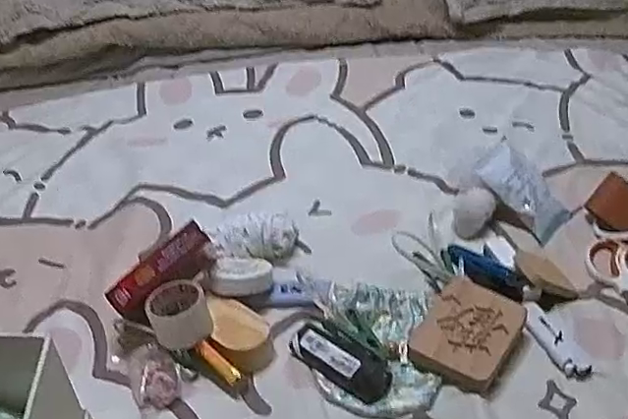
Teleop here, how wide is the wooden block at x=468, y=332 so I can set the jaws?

It's about 6.3 cm across.

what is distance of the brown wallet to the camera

Around 51.0 cm.

